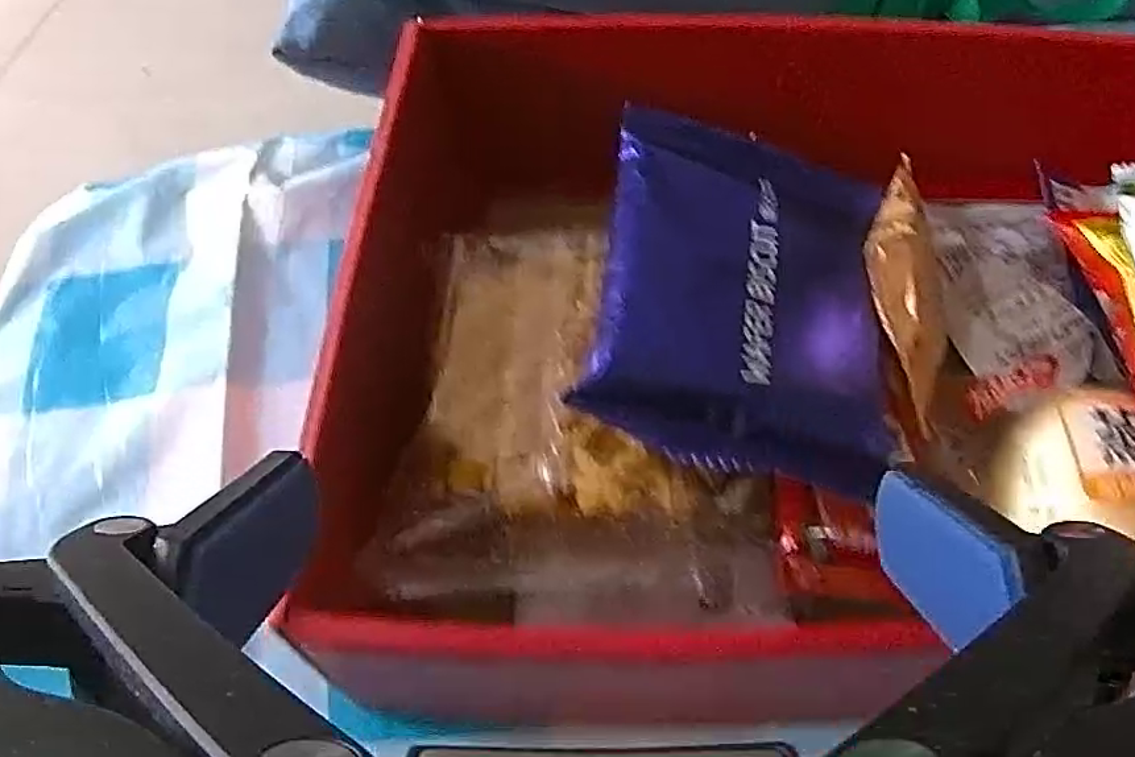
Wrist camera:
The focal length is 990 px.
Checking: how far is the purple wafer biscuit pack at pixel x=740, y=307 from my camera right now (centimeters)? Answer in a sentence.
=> The distance from the camera to the purple wafer biscuit pack at pixel x=740, y=307 is 23 centimeters.
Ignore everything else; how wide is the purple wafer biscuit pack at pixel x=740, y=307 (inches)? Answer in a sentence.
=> The purple wafer biscuit pack at pixel x=740, y=307 measures 3 inches across.
